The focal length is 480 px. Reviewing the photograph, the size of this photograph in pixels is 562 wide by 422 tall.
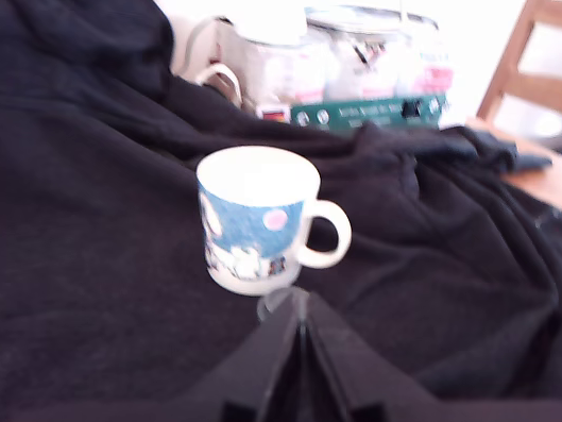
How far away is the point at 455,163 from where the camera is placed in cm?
47.0

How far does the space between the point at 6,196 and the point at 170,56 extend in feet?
0.839

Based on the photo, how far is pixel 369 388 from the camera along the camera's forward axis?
0.271ft

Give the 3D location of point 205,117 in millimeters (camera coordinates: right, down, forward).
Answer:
(-82, -102, 520)

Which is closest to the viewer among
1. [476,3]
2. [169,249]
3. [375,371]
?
[375,371]

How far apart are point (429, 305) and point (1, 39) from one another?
1.382 feet

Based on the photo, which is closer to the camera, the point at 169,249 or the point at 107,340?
the point at 107,340

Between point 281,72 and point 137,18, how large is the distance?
16.3 cm

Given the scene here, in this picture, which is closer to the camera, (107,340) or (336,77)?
(107,340)

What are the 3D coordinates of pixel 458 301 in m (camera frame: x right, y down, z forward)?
(0.125, 0.064, 0.343)

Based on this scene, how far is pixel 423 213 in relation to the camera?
0.397 meters

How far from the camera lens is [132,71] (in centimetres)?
51.9

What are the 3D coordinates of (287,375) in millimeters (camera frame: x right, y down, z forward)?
(1, 36, 105)

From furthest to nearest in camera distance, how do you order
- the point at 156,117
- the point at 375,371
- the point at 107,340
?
the point at 156,117
the point at 107,340
the point at 375,371

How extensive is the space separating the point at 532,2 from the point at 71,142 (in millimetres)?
834

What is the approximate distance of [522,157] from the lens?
53.4 centimetres

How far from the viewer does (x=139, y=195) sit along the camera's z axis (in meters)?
0.425

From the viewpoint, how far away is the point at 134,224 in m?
0.392

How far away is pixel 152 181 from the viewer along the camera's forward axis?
43.0 cm

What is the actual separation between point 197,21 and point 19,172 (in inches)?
13.51

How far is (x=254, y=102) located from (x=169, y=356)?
340 millimetres

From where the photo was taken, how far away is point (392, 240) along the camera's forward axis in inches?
15.49

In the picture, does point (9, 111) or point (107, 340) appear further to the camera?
point (9, 111)
